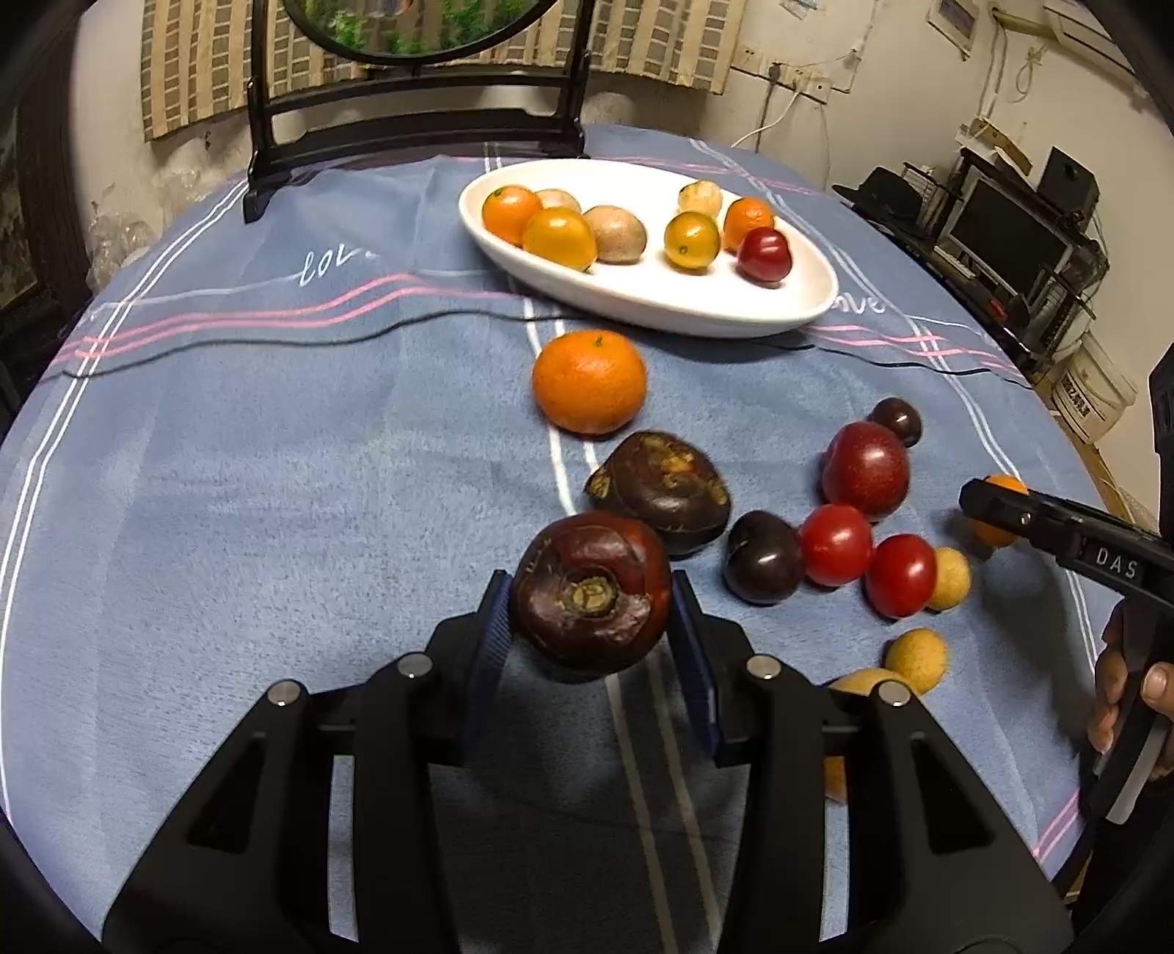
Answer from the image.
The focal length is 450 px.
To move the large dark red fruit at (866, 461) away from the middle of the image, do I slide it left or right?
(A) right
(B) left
A
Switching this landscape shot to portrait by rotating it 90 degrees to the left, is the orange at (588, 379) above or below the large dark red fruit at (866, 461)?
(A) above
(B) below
B
